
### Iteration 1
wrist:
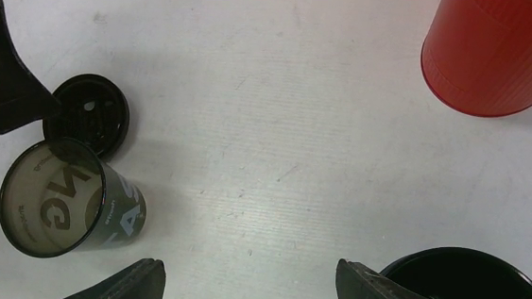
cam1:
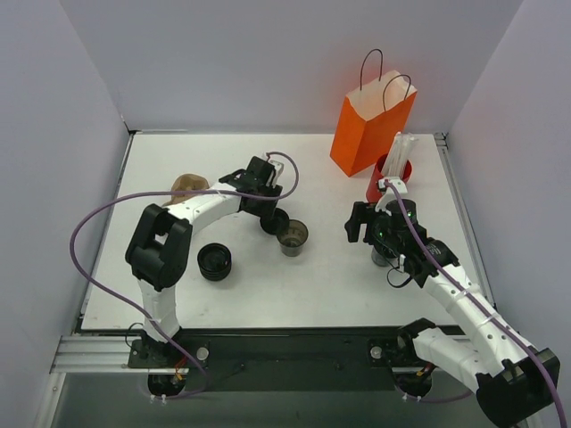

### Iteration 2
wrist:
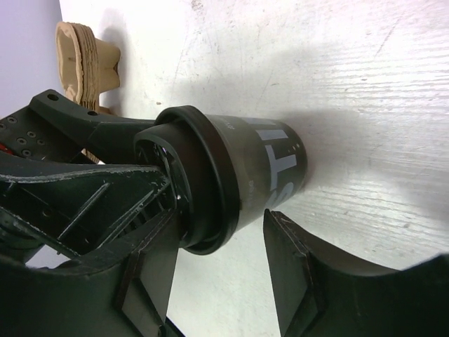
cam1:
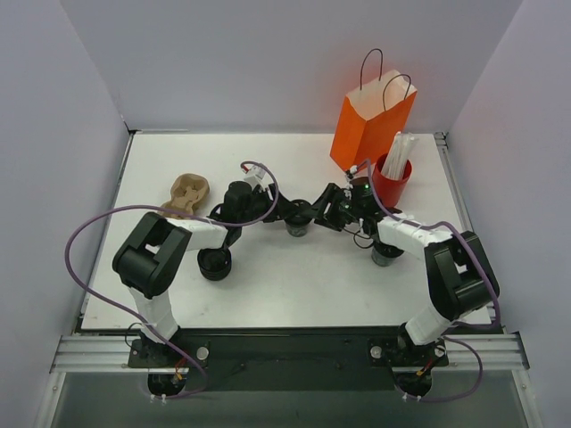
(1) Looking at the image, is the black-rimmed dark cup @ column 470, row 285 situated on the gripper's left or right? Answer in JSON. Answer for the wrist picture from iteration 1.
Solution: {"answer": "right"}
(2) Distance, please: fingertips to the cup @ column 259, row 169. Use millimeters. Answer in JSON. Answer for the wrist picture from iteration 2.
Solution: {"answer_mm": 31}
